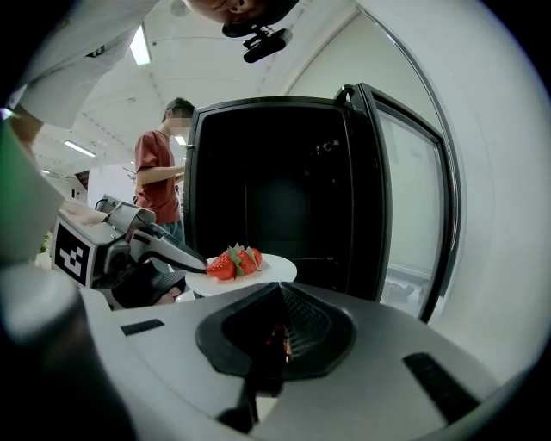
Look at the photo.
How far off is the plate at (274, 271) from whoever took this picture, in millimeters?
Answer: 178 millimeters
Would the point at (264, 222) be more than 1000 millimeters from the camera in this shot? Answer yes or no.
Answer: No
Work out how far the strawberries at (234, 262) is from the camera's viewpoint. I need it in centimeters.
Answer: 16.4 centimeters
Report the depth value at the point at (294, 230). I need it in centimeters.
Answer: 54.7 centimeters
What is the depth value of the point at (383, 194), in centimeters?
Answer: 16.8 centimeters
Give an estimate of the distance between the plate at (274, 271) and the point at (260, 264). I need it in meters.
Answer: 0.025 meters
